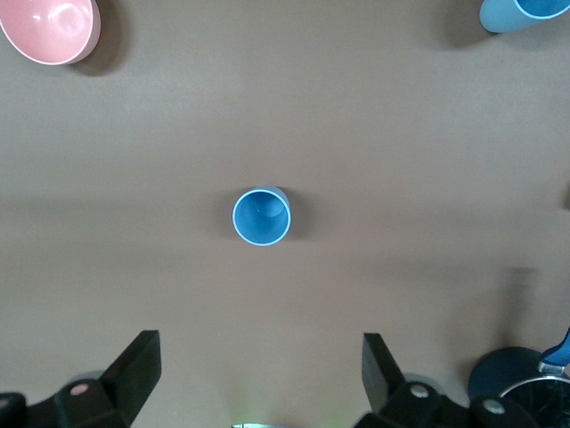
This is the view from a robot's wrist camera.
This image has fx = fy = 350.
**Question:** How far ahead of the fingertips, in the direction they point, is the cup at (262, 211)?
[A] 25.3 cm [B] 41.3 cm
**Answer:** B

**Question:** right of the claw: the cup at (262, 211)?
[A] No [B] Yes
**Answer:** A

